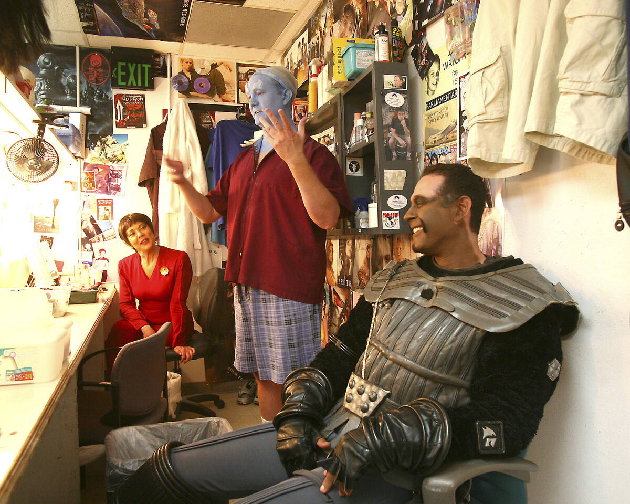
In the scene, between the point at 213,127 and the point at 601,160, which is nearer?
the point at 601,160

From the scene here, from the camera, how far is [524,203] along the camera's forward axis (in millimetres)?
1459

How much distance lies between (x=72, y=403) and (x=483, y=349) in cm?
133

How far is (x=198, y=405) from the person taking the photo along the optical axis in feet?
10.6

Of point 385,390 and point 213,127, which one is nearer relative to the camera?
point 385,390

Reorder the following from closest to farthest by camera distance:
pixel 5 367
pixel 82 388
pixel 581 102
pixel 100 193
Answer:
1. pixel 581 102
2. pixel 5 367
3. pixel 82 388
4. pixel 100 193

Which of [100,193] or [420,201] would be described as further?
[100,193]

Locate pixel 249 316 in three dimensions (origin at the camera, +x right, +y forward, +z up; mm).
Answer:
(-278, 1923, -272)

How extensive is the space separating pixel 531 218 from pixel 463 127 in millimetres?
465

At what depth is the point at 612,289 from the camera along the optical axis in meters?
1.15

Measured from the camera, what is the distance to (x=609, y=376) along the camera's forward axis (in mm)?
1165

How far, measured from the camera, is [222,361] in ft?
12.9

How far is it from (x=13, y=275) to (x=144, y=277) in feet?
2.61

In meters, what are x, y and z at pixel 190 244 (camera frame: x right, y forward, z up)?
(-1.05, 3.84, 0.06)

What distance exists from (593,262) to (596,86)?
1.54ft

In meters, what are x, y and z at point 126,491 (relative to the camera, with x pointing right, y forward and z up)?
(-0.55, 1.33, -0.70)

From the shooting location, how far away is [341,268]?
3.01 meters

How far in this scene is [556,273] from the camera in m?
1.33

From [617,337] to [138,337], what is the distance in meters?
2.88

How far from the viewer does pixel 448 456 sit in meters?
1.02

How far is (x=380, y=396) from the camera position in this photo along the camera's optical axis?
1233 mm

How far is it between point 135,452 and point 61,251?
2.76m

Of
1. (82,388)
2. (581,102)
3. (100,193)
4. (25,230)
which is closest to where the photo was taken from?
(581,102)
